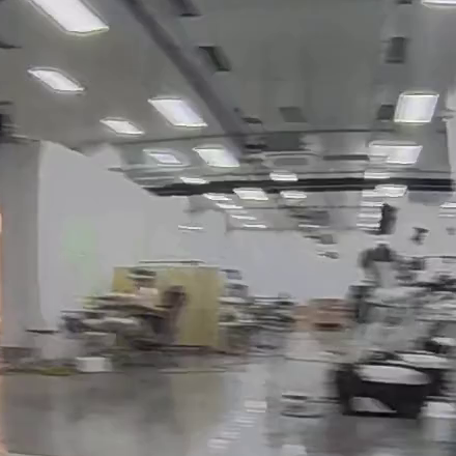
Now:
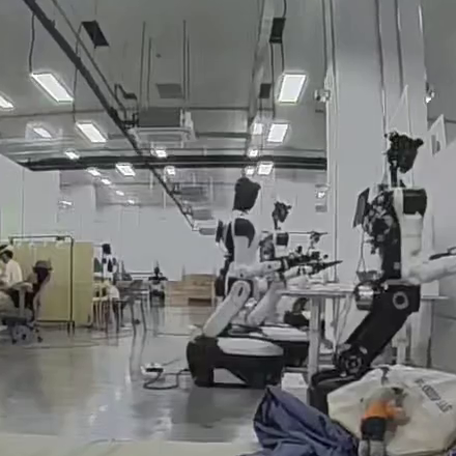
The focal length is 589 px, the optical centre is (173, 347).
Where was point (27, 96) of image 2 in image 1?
[150, 122]
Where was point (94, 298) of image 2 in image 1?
[223, 323]
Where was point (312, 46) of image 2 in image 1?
[433, 65]
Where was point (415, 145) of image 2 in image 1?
out of view
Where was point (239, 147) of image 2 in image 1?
[362, 170]
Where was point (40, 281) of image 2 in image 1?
[174, 306]
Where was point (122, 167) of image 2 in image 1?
[250, 191]
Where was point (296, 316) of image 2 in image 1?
[433, 343]
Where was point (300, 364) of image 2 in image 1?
[443, 392]
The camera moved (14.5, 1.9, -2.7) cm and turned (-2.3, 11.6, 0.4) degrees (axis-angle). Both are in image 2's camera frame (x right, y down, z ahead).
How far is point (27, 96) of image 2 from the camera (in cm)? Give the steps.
Match in image 1: (150, 122)
Lens distortion: too large to triangulate
Estimated depth ≈ 778.0 cm
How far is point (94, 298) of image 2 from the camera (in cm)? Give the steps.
Match in image 1: (223, 323)
Lens distortion: small
Corrected for the turn = (223, 323) rotated by (2.3, -11.6, -0.4) degrees = (103, 299)
Disparity in x = 103 - 94 = 9 px, too small to triangulate
Estimated depth ≈ 753.6 cm
